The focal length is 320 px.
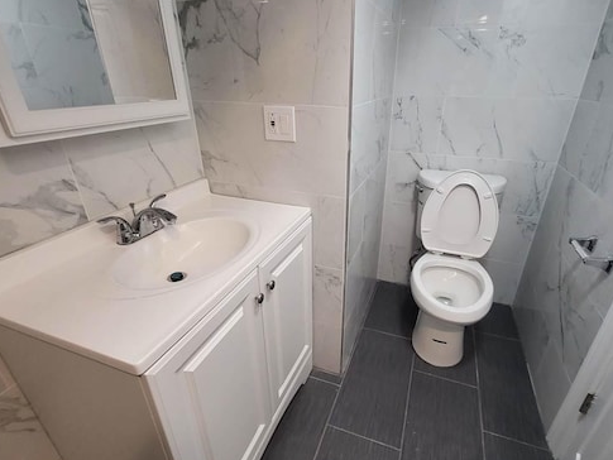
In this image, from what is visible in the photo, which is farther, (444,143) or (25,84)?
(444,143)

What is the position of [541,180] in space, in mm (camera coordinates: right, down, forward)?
(1234, -261, 1590)

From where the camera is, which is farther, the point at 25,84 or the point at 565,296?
the point at 565,296

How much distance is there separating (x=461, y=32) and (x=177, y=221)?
5.10ft

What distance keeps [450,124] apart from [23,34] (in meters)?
1.67

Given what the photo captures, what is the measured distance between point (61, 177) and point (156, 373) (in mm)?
619

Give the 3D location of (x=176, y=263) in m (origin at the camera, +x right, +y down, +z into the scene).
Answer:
(-0.43, 0.11, 1.13)

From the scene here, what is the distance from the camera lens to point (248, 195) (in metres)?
1.38

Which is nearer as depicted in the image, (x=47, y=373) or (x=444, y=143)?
(x=47, y=373)

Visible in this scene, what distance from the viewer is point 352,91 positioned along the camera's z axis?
104 centimetres

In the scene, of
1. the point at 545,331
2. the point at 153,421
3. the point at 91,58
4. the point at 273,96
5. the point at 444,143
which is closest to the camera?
the point at 153,421

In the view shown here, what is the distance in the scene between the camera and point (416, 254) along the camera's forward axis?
1978 millimetres

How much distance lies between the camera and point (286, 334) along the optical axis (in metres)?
1.22

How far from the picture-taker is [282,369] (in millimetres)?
1241

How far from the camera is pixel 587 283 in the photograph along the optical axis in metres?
1.08

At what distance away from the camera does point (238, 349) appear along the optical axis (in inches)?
35.8

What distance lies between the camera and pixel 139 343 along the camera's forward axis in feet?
2.09

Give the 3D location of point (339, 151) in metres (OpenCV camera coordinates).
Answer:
(0.12, -0.28, 1.13)

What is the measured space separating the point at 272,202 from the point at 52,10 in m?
0.80

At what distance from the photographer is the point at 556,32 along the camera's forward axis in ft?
4.48

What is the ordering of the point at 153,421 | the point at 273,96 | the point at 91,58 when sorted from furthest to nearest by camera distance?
1. the point at 273,96
2. the point at 91,58
3. the point at 153,421

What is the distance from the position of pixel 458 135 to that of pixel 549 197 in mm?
563

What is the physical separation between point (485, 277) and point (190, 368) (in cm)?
138
